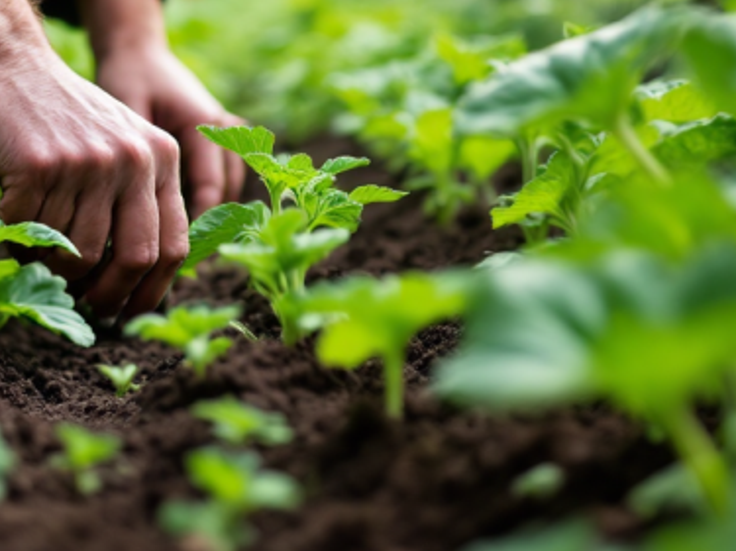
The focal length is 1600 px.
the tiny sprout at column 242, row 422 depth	70.3 cm.
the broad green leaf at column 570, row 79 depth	71.0 cm.
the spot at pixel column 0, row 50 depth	92.5 cm.
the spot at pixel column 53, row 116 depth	90.7 cm.
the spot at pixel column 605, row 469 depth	68.6 cm.
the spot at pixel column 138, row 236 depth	93.1 cm.
